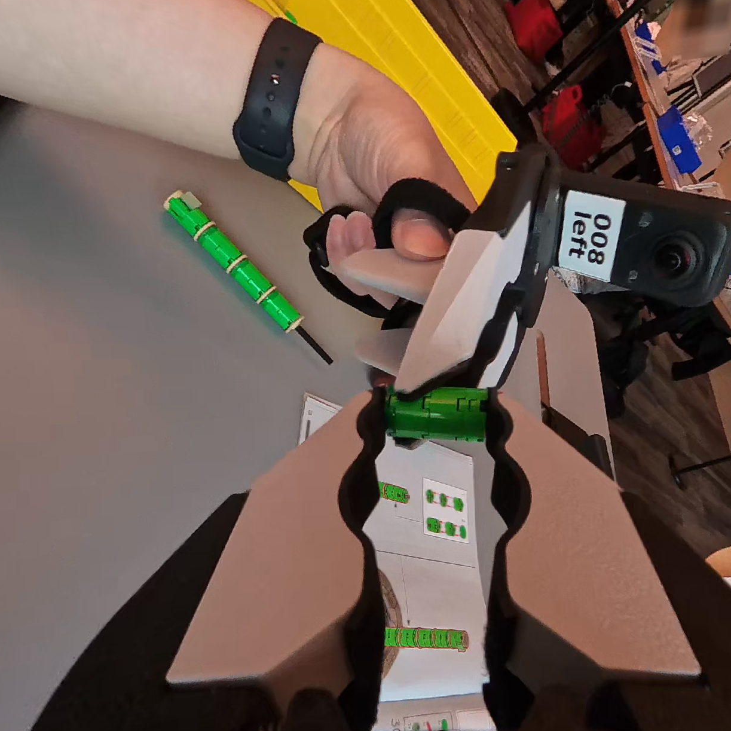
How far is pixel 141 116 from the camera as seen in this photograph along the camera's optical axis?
259 mm

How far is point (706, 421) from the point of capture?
3773 mm

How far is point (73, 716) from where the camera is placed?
0.195ft

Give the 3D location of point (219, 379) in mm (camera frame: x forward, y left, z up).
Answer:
(315, 86, -12)

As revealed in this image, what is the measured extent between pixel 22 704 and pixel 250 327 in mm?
226

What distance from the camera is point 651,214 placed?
20.8cm

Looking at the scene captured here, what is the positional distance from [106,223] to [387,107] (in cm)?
18.1

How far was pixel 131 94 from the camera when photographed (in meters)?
0.251

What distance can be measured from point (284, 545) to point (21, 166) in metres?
0.304

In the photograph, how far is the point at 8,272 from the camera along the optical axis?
274 millimetres

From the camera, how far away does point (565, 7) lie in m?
4.144

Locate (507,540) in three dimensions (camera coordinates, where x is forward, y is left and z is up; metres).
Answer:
(0.078, -0.025, -0.031)

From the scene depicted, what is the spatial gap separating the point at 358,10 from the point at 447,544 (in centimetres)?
49.0

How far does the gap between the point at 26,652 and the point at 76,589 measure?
0.091 ft

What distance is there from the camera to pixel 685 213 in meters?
0.198

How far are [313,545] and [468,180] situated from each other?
1.838ft

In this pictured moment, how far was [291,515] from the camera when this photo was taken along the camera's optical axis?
0.292ft

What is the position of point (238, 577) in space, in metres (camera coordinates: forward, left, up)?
(0.077, 0.020, -0.034)
